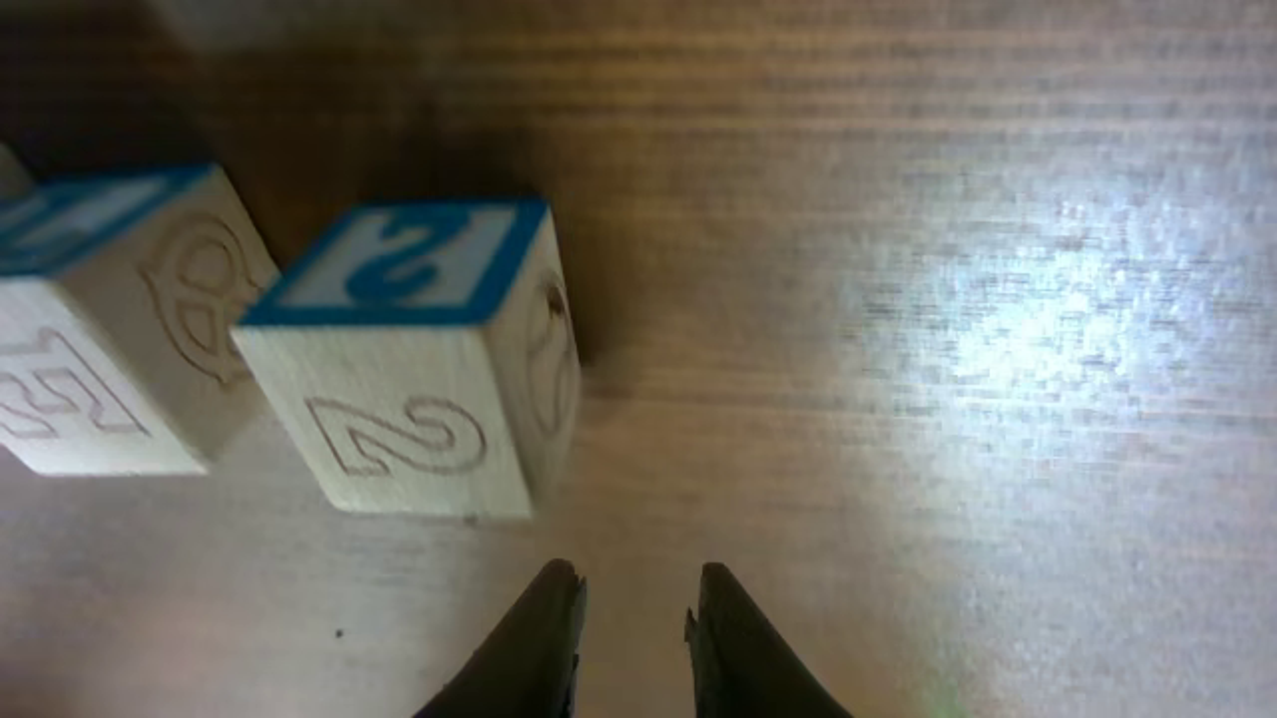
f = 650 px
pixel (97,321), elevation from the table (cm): 2.9
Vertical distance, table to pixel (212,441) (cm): 2.7
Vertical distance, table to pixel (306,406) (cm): 3.1
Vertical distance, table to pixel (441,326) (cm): 3.0
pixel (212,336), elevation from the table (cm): 1.8
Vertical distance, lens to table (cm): 7.9
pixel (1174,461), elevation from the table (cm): 0.0
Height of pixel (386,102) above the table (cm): 0.0
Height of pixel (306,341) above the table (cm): 3.0
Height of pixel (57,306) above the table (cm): 3.0
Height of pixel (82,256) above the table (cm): 2.5
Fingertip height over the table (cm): 2.8
